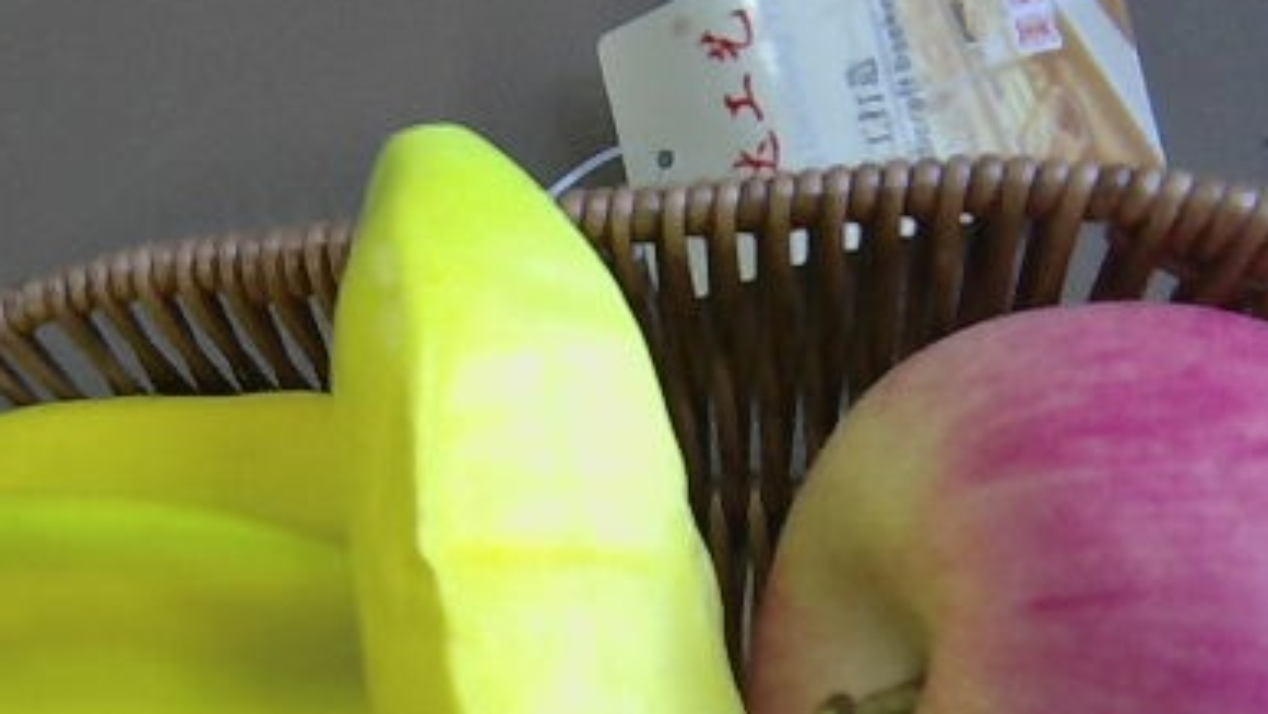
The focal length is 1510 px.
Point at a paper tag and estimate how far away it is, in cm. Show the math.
Pixel: (974, 37)
Endpoints: (623, 144), (1127, 25)
Size in pixels = √((1127 - 623)² + (144 - 25)²) = 518 px
Physical size ≈ 7.2 cm
Depth = focal length · physical size / size in pixels = 1510 · 7.2 / 518 = 21.0 cm
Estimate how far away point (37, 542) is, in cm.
17.5
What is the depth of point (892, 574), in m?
0.15
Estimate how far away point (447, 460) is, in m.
0.14
